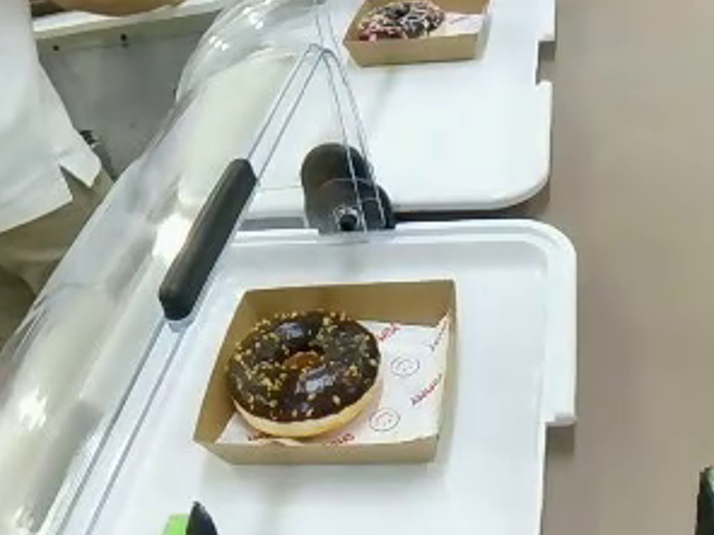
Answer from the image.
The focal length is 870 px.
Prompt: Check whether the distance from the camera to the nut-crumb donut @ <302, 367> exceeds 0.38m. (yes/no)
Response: yes

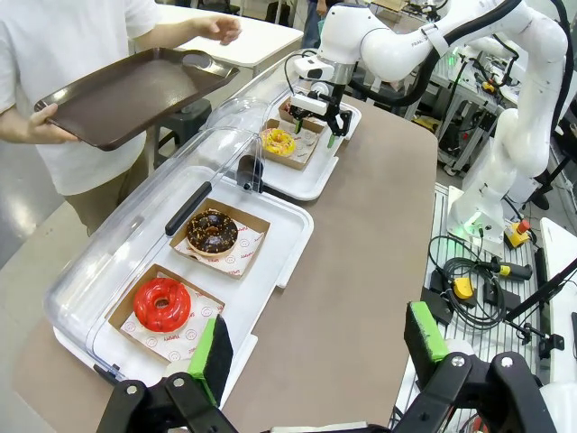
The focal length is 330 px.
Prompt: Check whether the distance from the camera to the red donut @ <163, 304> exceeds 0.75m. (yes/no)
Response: no

